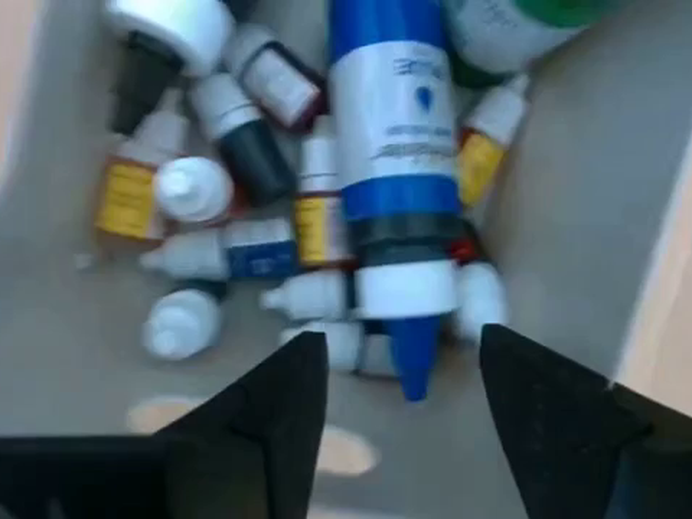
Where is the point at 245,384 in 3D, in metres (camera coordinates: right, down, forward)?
(-0.016, 0.020, 0.074)

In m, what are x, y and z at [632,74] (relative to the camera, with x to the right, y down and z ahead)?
(0.072, -0.047, 0.115)

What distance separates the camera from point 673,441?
5.5 cm

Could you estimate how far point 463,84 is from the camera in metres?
0.160

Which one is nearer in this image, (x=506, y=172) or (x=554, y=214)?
(x=554, y=214)

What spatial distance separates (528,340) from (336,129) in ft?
0.274

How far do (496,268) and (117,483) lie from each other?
136 millimetres

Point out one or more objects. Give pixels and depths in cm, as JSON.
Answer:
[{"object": "big blue-and-white bottle", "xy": [389, 172], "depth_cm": 12.9}]

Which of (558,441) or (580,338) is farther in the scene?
(580,338)

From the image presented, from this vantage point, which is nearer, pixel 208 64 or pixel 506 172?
pixel 208 64

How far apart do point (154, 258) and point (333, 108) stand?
80mm

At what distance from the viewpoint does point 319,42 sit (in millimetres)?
163

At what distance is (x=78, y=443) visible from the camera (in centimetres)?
3.6

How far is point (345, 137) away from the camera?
13.5 centimetres

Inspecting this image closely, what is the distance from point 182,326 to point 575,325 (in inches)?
4.43

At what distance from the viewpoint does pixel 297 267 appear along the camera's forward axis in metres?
0.153

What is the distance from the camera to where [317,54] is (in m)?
0.163

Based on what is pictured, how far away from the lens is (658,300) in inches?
7.32
